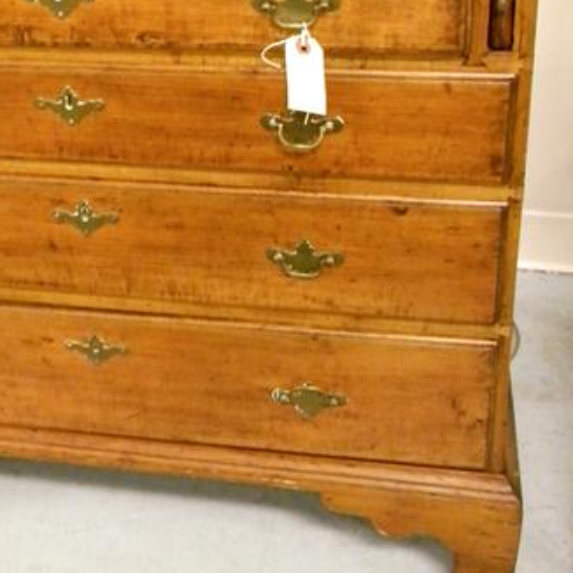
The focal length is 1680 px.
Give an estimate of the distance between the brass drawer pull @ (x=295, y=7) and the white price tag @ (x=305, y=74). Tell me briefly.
Around 0.2 feet, point to point.
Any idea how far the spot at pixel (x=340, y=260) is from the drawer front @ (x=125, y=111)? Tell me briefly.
About 0.9 feet, straight-line.
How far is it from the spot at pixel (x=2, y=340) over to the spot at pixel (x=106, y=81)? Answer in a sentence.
It comes to 1.3 feet.
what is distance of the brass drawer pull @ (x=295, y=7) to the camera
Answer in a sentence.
The brass drawer pull @ (x=295, y=7) sits about 5.6 feet away.
